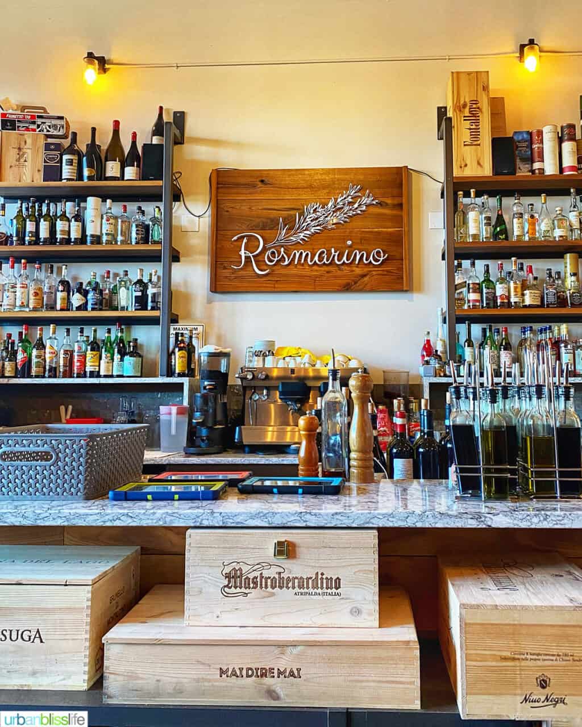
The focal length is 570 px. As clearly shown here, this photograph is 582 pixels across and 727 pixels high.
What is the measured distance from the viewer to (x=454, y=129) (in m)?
3.49

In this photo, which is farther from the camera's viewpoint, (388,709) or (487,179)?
(487,179)

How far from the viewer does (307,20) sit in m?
3.94

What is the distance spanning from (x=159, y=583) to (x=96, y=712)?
14.9 inches

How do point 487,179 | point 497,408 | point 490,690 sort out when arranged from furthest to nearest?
point 487,179, point 497,408, point 490,690

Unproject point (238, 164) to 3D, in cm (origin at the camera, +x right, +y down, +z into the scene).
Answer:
(-35, -134, 386)

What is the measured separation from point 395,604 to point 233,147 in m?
3.33

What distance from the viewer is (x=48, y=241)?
3625 mm

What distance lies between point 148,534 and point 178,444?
1880 mm

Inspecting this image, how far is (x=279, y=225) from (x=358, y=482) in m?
2.53

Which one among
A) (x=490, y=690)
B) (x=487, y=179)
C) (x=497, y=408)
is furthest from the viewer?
(x=487, y=179)

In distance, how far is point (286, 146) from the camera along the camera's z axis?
12.6 feet

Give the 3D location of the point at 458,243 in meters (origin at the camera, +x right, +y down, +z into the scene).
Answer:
(1.00, -0.71, 3.41)

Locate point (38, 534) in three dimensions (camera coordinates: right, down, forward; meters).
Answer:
(-0.64, 0.44, 1.47)

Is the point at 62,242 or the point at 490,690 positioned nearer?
the point at 490,690

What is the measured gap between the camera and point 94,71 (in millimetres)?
3906

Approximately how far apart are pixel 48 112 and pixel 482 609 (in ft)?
13.7

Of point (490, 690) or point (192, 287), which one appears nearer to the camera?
point (490, 690)

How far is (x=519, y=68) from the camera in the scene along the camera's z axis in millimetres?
3773

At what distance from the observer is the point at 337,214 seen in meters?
3.71

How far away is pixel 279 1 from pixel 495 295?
251 centimetres

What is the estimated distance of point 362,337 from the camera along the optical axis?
370 centimetres

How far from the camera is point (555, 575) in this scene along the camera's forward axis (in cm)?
120
